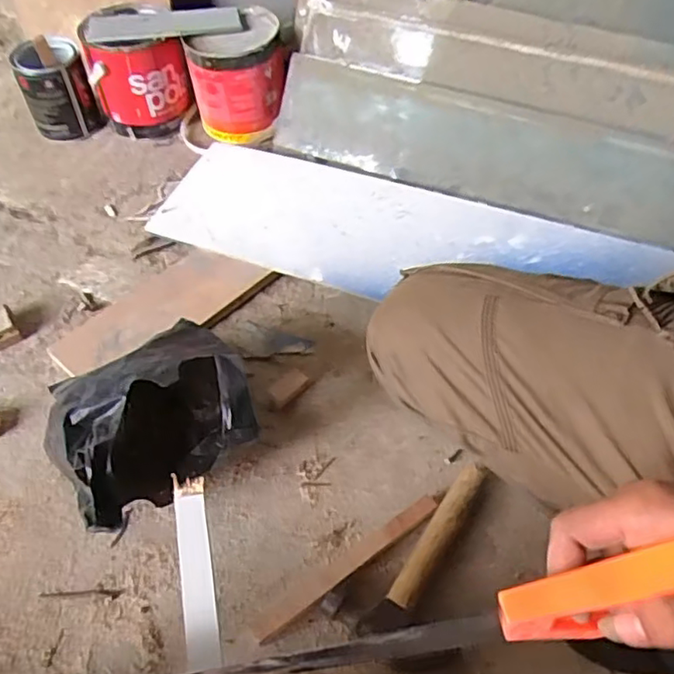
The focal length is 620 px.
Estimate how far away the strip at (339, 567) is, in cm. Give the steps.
Edge pixels: (253, 638), (433, 494)
Physical size ≈ 23.0 cm
Size in the image = √((433 - 253)² + (638 - 494)²) = 231 px
Distance from the camera = focal length · physical size / size in the image = 620 · 23.0 / 231 = 61.7 cm
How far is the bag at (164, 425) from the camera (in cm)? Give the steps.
Edge pixels: (50, 459), (243, 359)
Physical size ≈ 22.0 cm
Size in the image = √((243 - 50)² + (459 - 359)²) = 217 px
Distance from the camera = focal length · physical size / size in the image = 620 · 22.0 / 217 = 62.9 cm
